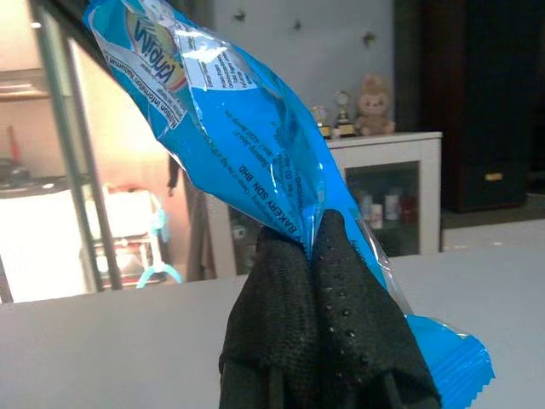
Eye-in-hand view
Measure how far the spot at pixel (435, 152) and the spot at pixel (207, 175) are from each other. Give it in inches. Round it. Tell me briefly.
Approximately 41 inches.
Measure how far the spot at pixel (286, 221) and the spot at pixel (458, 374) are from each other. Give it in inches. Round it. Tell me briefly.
Approximately 2 inches.
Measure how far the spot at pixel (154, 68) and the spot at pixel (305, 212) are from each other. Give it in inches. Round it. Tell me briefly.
Approximately 3 inches.
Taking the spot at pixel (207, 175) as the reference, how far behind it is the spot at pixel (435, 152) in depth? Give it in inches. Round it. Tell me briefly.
Roughly 36 inches farther from the camera.
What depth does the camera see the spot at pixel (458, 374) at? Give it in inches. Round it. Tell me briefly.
I'd estimate 3 inches.
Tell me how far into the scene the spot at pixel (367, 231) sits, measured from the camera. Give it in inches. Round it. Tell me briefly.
I'd estimate 4 inches.
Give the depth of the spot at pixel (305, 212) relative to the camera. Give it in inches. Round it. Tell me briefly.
The camera is 3 inches from the spot at pixel (305, 212).
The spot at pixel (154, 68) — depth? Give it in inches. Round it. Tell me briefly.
The camera is 5 inches from the spot at pixel (154, 68).
